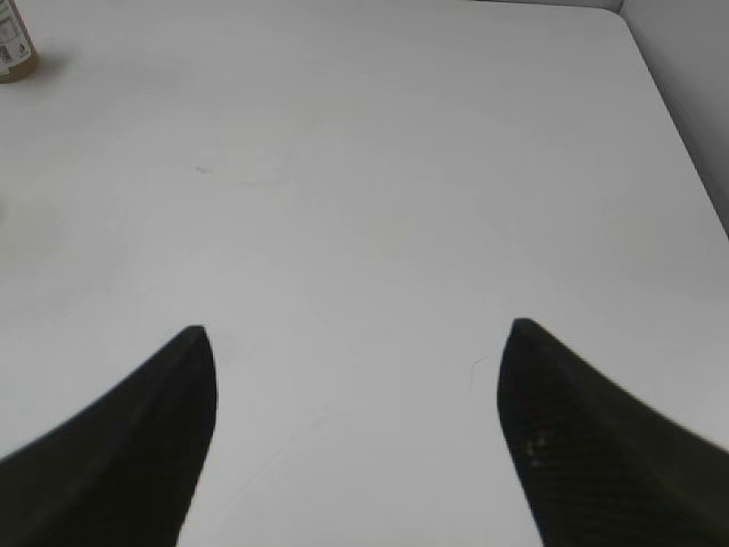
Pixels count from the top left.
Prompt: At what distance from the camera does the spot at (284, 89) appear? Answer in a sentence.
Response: Seen from the camera, the spot at (284, 89) lies at a depth of 504 mm.

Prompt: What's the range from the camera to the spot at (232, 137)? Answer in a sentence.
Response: Measured from the camera, the spot at (232, 137) is 464 mm away.

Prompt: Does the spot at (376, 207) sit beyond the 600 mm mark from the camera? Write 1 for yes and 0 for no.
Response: 0

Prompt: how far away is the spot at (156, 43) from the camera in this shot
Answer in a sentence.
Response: The camera sees the spot at (156, 43) at a depth of 534 mm.

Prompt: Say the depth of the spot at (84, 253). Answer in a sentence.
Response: The distance between the lens and the spot at (84, 253) is 389 mm.

